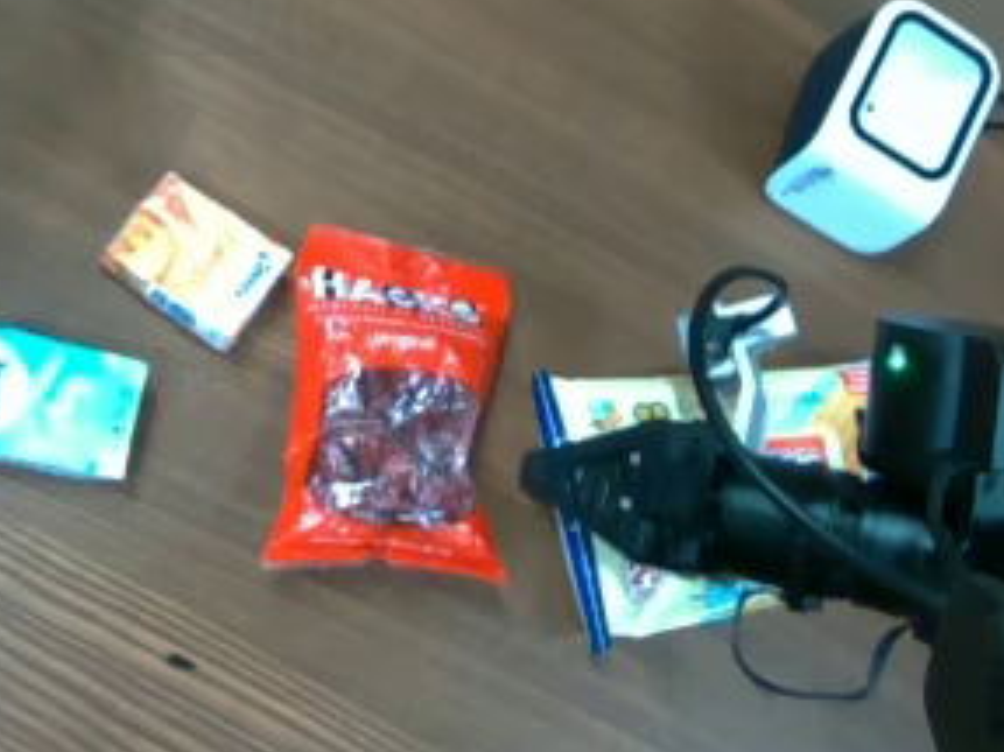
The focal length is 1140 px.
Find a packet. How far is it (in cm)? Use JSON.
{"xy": [400, 309], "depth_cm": 55.0}
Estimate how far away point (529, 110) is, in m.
0.646
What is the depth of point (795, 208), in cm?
67.4
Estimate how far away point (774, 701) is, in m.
0.574
